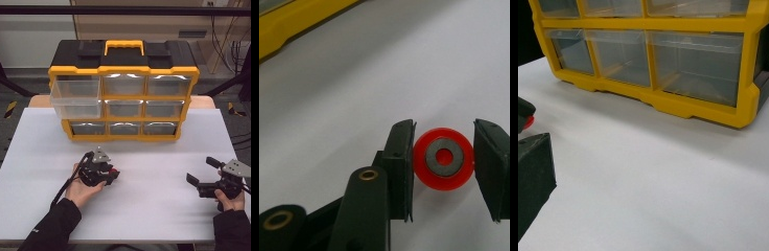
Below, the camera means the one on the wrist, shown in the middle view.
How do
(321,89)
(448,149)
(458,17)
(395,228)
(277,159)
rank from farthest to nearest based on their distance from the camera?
(458,17)
(321,89)
(277,159)
(395,228)
(448,149)

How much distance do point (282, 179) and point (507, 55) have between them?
17.5 cm

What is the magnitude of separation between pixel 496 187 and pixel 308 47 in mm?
168

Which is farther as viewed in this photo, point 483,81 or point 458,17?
point 458,17

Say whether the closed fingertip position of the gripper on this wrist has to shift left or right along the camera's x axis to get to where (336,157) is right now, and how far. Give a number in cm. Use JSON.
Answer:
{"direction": "left", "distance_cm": 5.5}

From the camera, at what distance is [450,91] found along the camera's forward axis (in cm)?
15.3

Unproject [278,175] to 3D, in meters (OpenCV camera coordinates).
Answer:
(-0.058, 0.028, 0.137)

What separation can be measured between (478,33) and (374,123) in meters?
0.115

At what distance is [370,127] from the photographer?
146 mm

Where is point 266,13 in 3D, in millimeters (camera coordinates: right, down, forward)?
(-77, -74, 163)

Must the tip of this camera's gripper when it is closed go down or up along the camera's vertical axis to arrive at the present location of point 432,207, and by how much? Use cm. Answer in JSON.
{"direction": "down", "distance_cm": 3.7}

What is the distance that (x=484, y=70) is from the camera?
0.523 feet

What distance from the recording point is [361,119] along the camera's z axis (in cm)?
14.9

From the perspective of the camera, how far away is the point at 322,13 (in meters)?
0.179

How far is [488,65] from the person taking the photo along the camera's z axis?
0.528 feet

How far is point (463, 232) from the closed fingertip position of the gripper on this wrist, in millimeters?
50

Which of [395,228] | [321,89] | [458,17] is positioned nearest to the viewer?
[395,228]

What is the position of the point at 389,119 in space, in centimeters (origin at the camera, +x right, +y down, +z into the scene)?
(0.3, -0.4, 14.7)

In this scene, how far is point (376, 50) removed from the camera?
0.176m

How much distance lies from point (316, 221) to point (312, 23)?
0.512ft

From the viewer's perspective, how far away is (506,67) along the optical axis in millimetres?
159

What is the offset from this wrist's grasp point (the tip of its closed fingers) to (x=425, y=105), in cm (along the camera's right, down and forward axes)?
(0.0, -2.0, 3.9)

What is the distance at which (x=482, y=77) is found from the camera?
15.6 cm

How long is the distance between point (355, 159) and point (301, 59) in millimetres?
91

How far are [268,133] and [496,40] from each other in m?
0.179

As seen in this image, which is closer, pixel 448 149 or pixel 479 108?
pixel 448 149

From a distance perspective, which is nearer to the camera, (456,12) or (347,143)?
(347,143)
